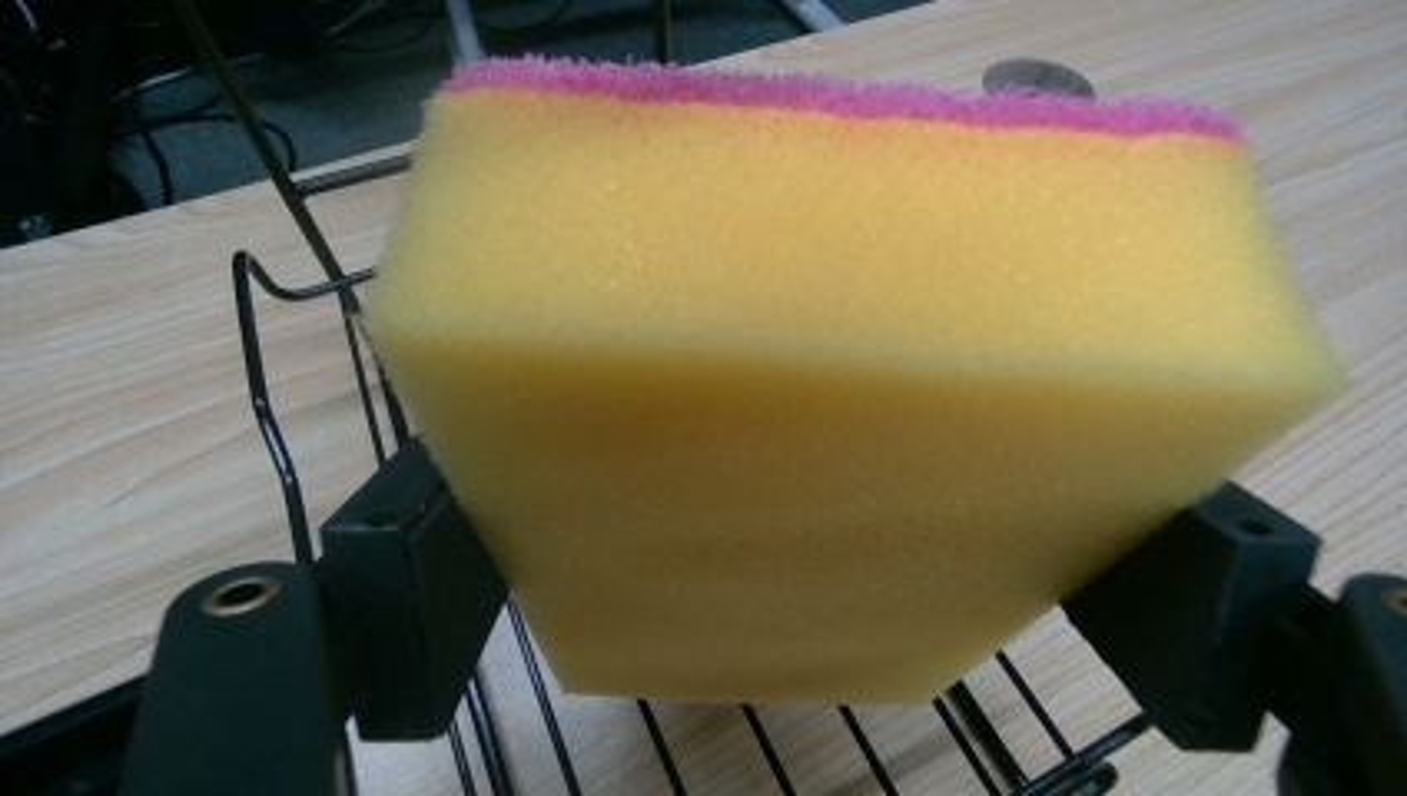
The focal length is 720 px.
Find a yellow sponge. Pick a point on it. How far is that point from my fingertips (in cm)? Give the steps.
Where the fingertips would meet: at (765, 446), depth ≈ 11.4 cm
Yellow sponge: at (827, 399), depth ≈ 4.6 cm
Forward = object depth − fingertip depth = 4.6 − 11.4 = -6.8 cm
Right of the fingertips ≈ -0.2 cm
Down from the fingertips ≈ -0.7 cm
Total distance = √(forward² + right² + down²) = √((-6.8)² + (-0.2)² + (-0.7)²) = 6.8 cm
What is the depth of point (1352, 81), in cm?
33.0
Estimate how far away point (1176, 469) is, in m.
0.052
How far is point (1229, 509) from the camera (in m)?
0.068
